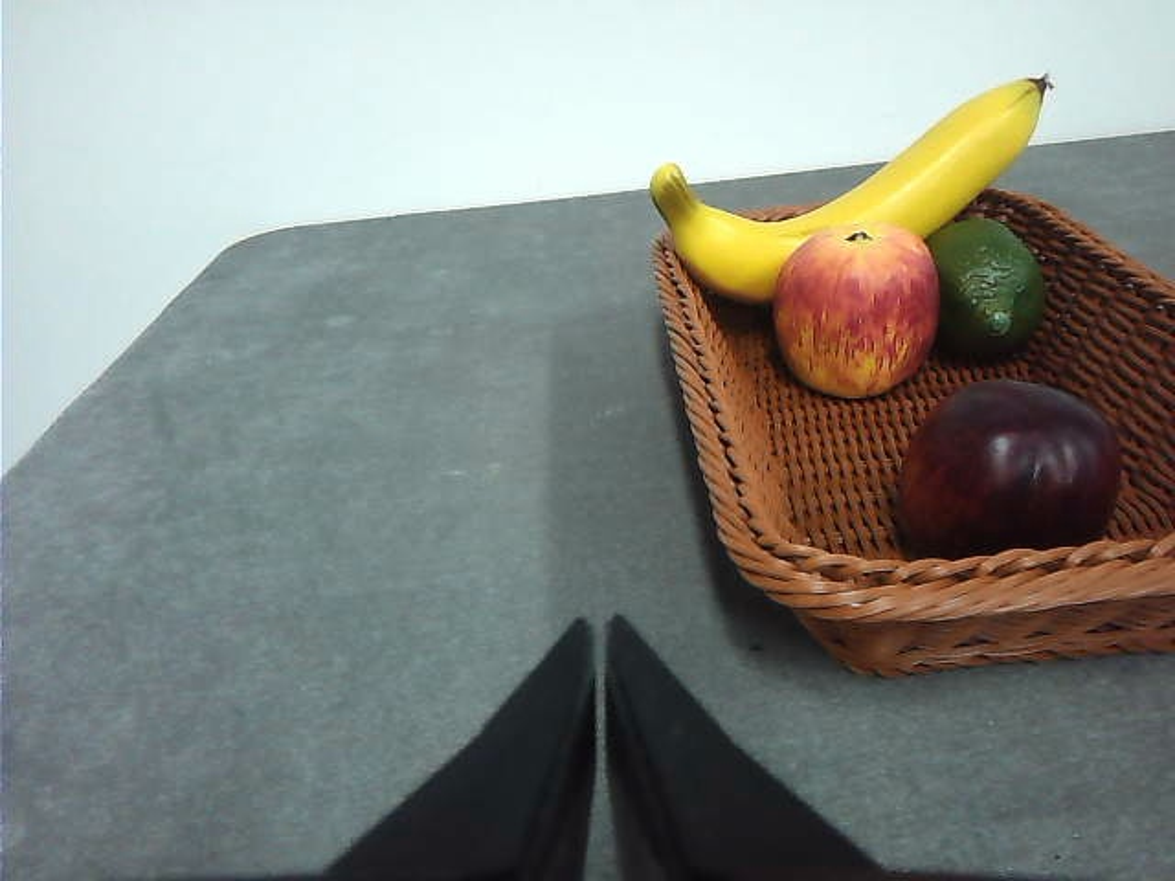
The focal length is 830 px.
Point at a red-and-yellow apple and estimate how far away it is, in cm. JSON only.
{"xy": [854, 311], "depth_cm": 33.8}
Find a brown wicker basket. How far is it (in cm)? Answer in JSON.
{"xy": [801, 463], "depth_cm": 33.6}
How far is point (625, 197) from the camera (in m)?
0.69
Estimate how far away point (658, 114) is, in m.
0.67
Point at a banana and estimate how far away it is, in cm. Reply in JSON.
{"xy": [737, 256], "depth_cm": 38.7}
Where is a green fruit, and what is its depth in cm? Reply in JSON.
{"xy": [988, 274], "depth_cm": 35.9}
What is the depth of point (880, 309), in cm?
33.7
